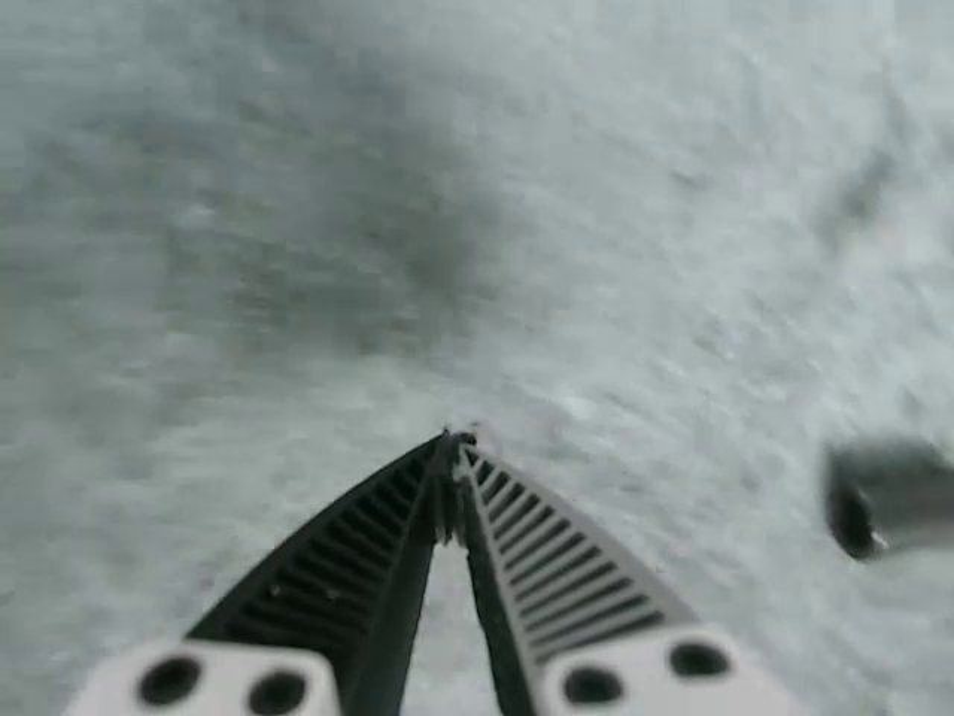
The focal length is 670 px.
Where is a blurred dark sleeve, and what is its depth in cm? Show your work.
Location: (889, 498)
Edge pixels: (888, 440), (888, 554)
Size in the image = 554 - 440 = 114 px
Physical size ≈ 2.7 cm
Depth = focal length * physical size / size in the image = 670 * 2.7 / 114 = 15.9 cm
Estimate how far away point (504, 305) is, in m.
0.154
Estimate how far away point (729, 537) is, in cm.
15.9
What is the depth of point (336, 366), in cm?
14.8
